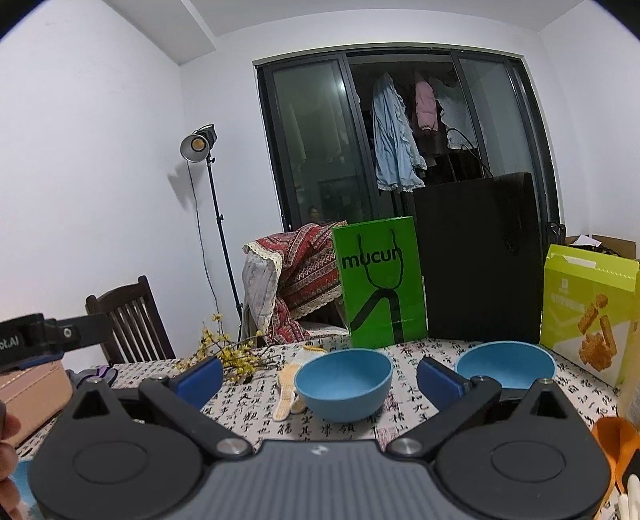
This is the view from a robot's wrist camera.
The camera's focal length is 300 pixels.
### Report the depth value at the point at (378,77).
A: 8 ft
B: 15 ft
A

### Depth reading at the point at (265,201)?
A: 2 ft
B: 4 ft
C: 6 ft
C

### Is the separation between the point at (159,250) and the camera under 2 ft?
A: No
B: Yes
A

